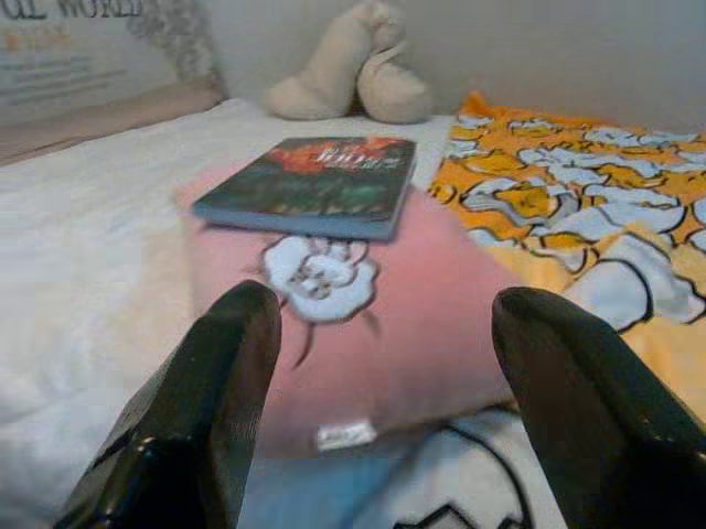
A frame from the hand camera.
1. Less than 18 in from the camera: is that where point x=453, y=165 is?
no
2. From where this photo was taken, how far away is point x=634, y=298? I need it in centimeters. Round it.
36 cm
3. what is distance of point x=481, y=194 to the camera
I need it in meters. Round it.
0.70 m
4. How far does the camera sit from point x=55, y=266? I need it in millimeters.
516 mm
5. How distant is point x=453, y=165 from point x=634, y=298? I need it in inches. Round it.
21 in
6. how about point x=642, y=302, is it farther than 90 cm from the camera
no
